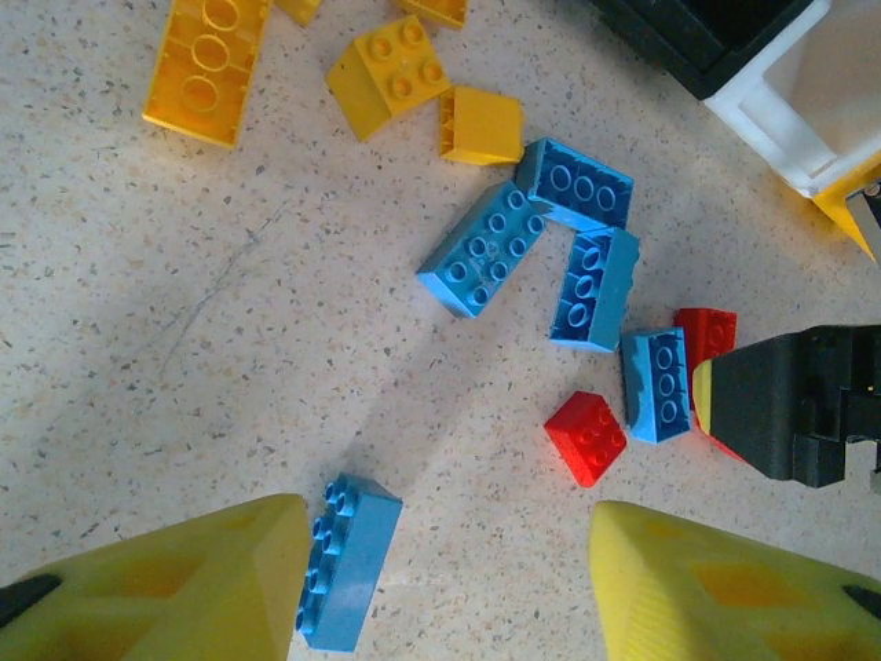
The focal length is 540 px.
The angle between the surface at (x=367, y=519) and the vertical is 87 degrees.
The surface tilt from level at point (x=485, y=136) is 1 degree.
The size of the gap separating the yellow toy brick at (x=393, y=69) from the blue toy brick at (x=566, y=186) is 0.063 metres.
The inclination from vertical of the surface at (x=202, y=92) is 88 degrees.
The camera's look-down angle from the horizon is 62 degrees.
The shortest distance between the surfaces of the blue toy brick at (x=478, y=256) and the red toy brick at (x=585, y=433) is 0.081 metres.
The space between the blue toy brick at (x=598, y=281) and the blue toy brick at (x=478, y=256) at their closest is 0.038 metres.
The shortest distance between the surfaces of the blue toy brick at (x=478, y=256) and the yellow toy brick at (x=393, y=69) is 0.052 metres.
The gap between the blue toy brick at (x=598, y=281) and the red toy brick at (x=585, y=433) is 0.027 metres.
